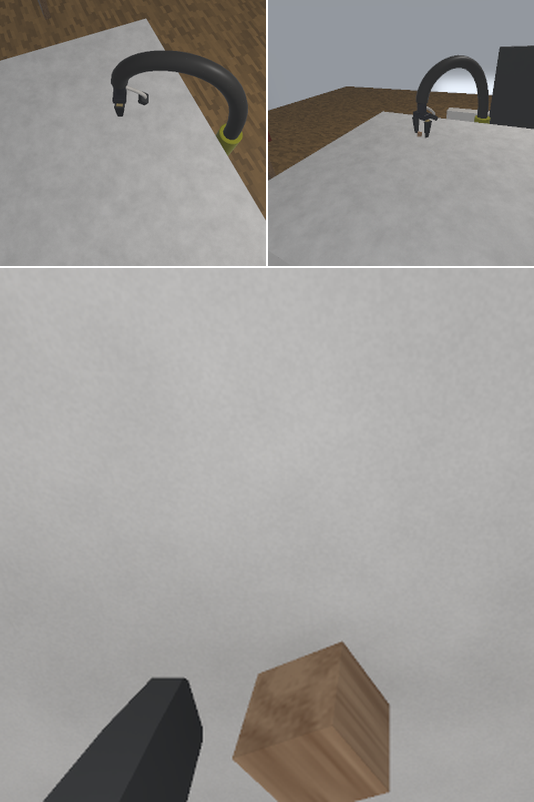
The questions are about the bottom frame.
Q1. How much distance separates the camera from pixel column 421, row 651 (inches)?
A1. 3.7 inches

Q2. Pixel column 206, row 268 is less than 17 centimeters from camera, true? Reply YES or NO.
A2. YES

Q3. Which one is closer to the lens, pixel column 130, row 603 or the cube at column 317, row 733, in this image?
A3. The cube at column 317, row 733

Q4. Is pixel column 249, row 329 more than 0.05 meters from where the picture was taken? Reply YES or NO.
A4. YES

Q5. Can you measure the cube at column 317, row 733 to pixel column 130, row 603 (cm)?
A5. 4.5 centimeters

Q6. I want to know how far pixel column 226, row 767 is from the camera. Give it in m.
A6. 0.126 meters

